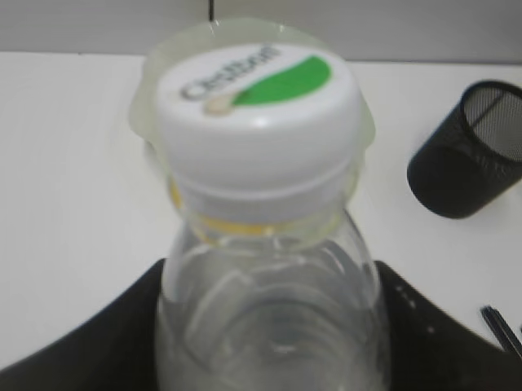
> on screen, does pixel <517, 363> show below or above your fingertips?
below
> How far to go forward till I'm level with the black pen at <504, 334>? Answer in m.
0.167
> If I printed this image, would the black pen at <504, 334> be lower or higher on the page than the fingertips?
lower
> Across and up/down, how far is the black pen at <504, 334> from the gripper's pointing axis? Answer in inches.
right 7.8, down 6.5
